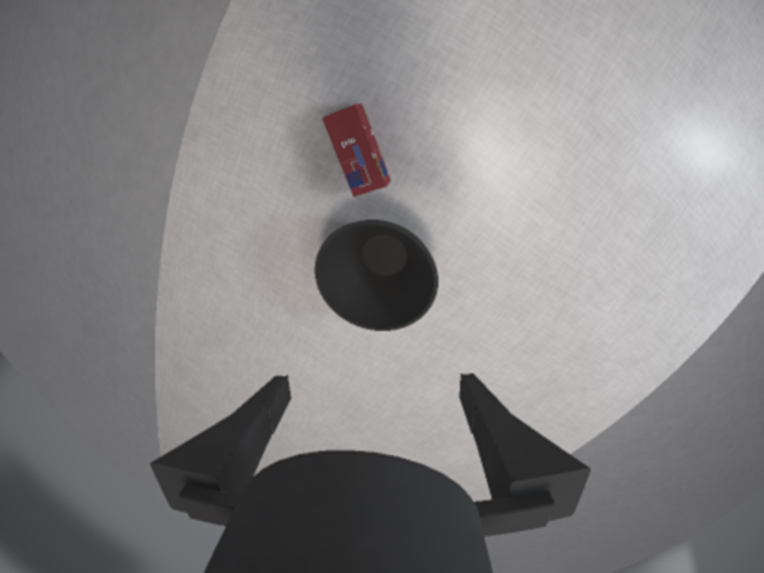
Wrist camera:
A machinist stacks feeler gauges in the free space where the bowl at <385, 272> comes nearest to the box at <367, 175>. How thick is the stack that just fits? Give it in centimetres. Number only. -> 2.3
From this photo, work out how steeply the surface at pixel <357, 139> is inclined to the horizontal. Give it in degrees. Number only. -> 0
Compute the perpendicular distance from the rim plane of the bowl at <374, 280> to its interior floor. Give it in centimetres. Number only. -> 5.0
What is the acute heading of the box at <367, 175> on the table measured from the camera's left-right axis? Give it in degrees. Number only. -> 70
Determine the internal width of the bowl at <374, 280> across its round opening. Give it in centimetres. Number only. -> 10.1
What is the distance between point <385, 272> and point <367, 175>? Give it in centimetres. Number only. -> 10.5
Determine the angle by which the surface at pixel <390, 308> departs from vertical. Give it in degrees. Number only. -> 29
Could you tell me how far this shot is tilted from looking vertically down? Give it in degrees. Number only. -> 32
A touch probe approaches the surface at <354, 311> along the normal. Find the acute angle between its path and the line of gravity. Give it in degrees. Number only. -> 67
